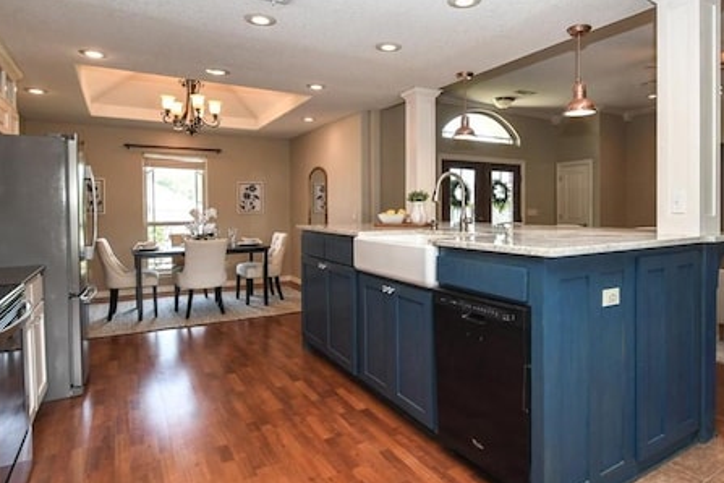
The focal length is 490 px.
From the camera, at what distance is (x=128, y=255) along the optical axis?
25.7 feet

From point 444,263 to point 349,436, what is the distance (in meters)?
1.15

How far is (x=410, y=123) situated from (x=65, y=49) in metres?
2.99

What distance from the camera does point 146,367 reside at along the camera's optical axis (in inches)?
164

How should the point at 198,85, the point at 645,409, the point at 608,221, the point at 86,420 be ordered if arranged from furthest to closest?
the point at 608,221 → the point at 198,85 → the point at 86,420 → the point at 645,409

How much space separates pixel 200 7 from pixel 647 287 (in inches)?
115

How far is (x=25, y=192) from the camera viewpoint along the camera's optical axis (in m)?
3.34

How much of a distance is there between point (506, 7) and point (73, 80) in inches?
162

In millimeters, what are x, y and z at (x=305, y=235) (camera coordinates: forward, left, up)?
(4340, 476, 61)

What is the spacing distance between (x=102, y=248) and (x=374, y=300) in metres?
4.17

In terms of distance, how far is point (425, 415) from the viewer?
2635mm

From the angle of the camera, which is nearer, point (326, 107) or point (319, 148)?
point (326, 107)

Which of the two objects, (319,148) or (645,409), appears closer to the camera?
(645,409)

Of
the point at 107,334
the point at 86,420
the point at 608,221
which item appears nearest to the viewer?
the point at 86,420

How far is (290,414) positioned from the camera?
3119mm

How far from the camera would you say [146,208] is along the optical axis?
782cm

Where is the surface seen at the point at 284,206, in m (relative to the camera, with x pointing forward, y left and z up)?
(8.80, 1.34, 0.64)

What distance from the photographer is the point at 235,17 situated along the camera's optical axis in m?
3.10

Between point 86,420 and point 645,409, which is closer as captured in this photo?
point 645,409

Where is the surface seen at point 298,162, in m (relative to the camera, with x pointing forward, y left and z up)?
(8.36, 1.04, 1.35)

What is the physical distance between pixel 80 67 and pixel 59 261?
2.09 metres

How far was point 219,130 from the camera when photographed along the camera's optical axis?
784 centimetres

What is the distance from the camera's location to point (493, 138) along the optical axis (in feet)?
24.2
